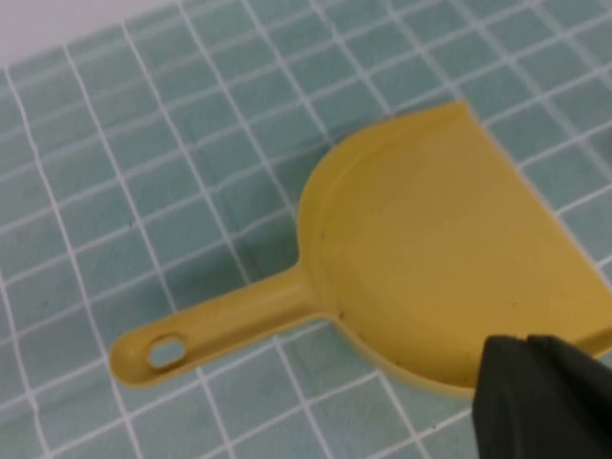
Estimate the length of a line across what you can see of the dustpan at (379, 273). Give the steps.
True size: about 27.6 cm
Opposite edges: (109, 360), (554, 218)
Size in the image = sqrt((554 - 109)^2 + (360 - 218)^2) = 467 px
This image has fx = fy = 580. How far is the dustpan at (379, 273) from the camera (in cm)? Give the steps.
Distance from the camera = focal length * true size / size in the image = 580 * 27.6 / 467 = 34.3 cm
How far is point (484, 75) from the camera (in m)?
0.419
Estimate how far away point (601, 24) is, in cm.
43.0
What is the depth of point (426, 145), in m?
0.397
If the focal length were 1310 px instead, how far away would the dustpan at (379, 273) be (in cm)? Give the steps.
Distance from the camera = focal length * true size / size in the image = 1310 * 27.6 / 467 = 77.4 cm
